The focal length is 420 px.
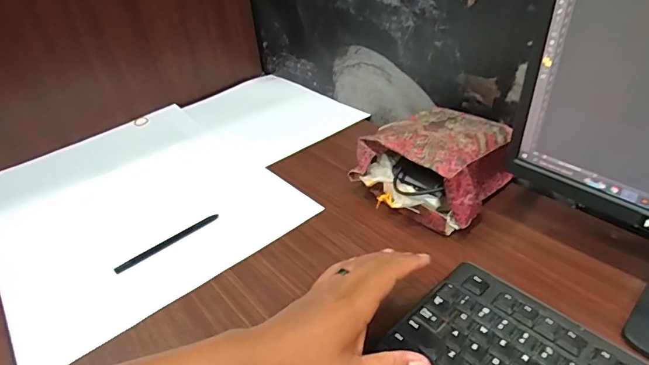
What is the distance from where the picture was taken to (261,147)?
34.70 inches

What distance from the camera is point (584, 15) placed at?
0.344 metres

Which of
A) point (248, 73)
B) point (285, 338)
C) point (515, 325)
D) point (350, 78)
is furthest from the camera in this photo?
point (248, 73)

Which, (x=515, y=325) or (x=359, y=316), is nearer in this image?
(x=359, y=316)

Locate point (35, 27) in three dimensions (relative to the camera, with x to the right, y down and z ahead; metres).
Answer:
(-0.511, -0.274, 0.741)

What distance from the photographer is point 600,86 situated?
359 millimetres

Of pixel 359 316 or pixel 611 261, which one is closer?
pixel 359 316

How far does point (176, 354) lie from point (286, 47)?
709mm

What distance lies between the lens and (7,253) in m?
0.672

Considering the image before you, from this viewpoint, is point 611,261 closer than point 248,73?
Yes

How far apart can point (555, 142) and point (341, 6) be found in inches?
17.10

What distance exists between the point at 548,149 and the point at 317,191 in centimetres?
30.2

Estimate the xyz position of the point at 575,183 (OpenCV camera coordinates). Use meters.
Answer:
(0.243, 0.001, 0.406)

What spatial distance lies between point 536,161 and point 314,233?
262mm

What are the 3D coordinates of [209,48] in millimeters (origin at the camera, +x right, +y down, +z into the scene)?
(-246, -285, 894)

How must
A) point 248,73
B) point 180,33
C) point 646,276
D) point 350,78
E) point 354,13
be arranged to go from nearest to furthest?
point 646,276 < point 354,13 < point 350,78 < point 180,33 < point 248,73

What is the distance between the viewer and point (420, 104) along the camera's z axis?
65.5 centimetres

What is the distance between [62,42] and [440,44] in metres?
0.743

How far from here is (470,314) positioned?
37.9cm

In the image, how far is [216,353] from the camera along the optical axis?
0.313 meters

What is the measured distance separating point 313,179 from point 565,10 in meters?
0.375

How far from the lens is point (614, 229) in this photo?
1.583ft

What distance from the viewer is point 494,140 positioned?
1.651 feet
